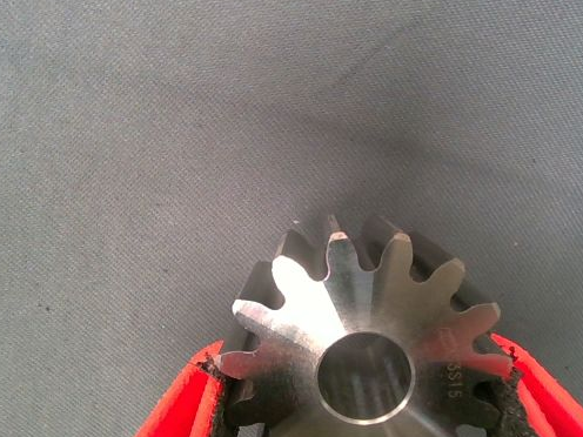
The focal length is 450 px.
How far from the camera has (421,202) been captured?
0.420 ft

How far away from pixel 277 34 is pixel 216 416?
0.290ft

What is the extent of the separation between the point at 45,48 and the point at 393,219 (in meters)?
0.099

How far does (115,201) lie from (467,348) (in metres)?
0.094

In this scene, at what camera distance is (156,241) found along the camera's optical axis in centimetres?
12.6

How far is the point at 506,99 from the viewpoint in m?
0.120

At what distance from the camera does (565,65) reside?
0.118m

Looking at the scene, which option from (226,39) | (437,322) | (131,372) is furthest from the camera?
(131,372)

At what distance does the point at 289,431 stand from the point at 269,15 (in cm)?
9.4

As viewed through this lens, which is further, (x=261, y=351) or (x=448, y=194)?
(x=448, y=194)

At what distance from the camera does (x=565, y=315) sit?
0.142 meters

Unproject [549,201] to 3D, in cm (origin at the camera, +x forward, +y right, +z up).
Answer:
(12.9, 7.7, 0.5)

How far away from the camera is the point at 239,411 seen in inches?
2.99

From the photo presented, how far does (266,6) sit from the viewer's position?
11.1cm

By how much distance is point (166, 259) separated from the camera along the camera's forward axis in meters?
0.128

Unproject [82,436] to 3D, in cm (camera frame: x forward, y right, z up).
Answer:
(14.1, -6.5, -6.8)

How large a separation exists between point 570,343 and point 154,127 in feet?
0.485

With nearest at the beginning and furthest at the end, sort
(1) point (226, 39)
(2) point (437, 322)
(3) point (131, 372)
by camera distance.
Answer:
(2) point (437, 322)
(1) point (226, 39)
(3) point (131, 372)

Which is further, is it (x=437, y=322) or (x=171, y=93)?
(x=171, y=93)

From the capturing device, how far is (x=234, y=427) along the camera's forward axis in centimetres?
7.9

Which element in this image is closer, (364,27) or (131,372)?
(364,27)

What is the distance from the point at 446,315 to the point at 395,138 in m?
0.063

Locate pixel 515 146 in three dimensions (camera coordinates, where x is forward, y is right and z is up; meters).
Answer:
(0.124, 0.063, 0.020)
